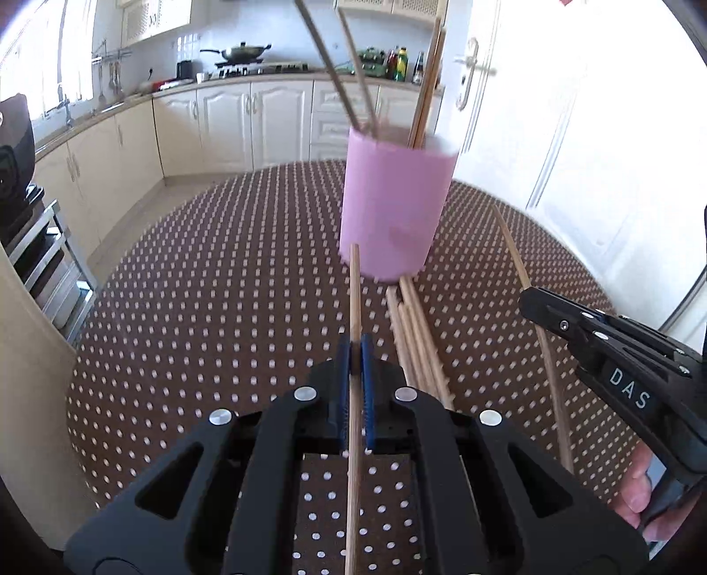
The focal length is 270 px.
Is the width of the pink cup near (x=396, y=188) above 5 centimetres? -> Yep
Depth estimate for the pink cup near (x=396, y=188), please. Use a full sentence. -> Relative to the camera, the pink cup near (x=396, y=188) sits at a depth of 6.5 inches.
